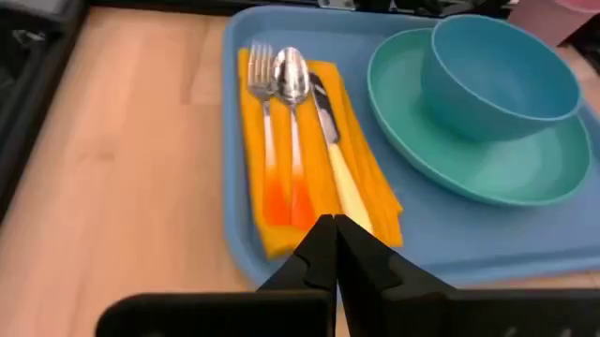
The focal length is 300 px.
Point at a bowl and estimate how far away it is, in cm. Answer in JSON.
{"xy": [496, 80], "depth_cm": 33.8}
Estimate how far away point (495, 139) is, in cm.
28.7
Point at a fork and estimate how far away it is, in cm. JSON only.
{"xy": [261, 84], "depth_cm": 32.0}
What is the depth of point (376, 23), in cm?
41.4
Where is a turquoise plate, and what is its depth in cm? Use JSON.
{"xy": [487, 168], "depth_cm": 31.5}
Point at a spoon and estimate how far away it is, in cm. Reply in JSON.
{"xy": [292, 80], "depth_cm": 32.6}
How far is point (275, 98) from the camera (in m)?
0.317
